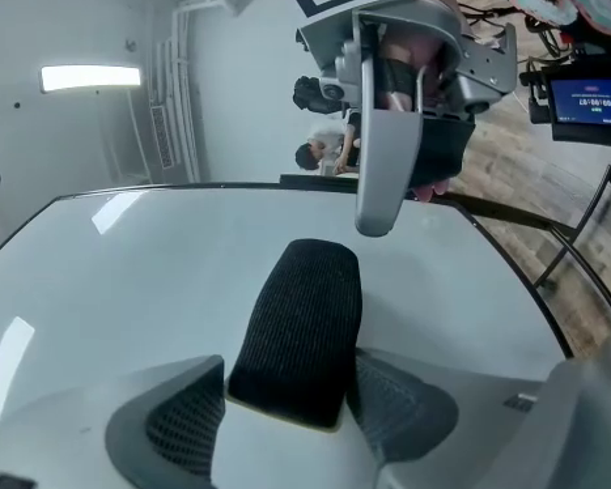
Operator: Does the camera see the spot at (x=144, y=127) at a greater distance than the spot at (x=296, y=285)? (Y/N)
Robot: Y.
Operator: How far is the black eraser seen at (x=301, y=315) located from the whiteboard seen at (x=105, y=302)? Use cm. Leave out the unit.
Robot: 16.1
Operator: The spot at (x=173, y=107) vs the black eraser seen at (x=301, y=315): is the first one farther from the camera? (Y/N)
Robot: Y.
Operator: Hey, which is nearer the camera, the spot at (x=224, y=205) or the spot at (x=155, y=275)?
Robot: spot at (x=155, y=275)
Operator: Are the camera and the spot at (x=259, y=339) separated by more than 5 centimeters? (Y/N)
Robot: Y.
Operator: So is the whiteboard seen at (x=105, y=302) further from the camera than 5 centimeters, would you say? (Y/N)
Robot: Y.
Operator: Camera-to-spot at (x=202, y=216) range? Use cm. Leave out the unit.
Robot: 21.9
